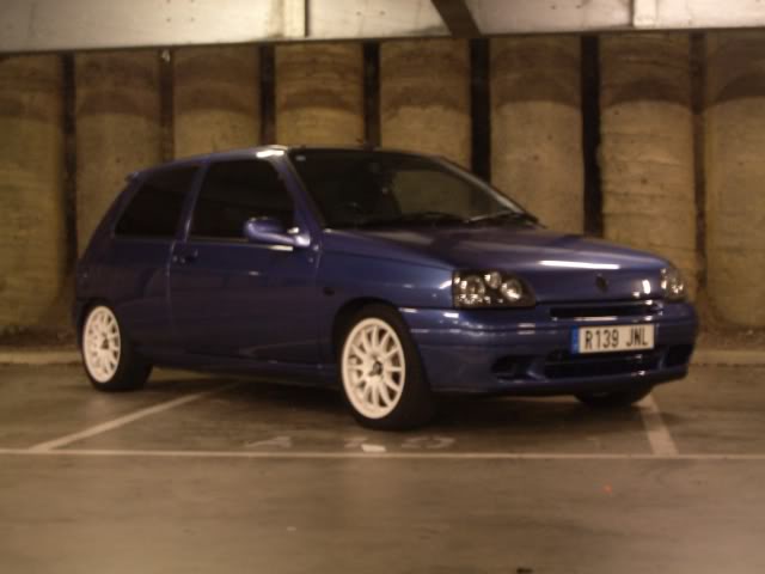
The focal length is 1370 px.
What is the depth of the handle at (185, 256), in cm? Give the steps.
Edge pixels: (172, 259), (198, 256)
True span ~ 13.1 cm
Apparent span = sqrt((198 - 172)**2 + (259 - 256)**2) = 26 px
Depth = focal length * true span / apparent span = 1370 * 13.1 / 26 = 690.3 cm
